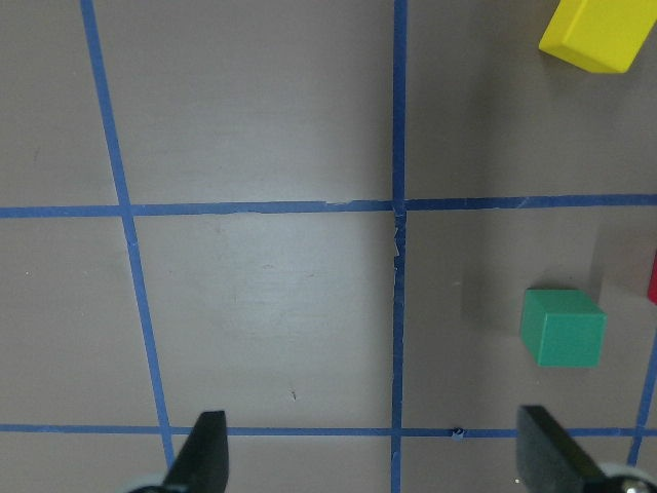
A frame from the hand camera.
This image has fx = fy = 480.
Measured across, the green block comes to 66 mm.
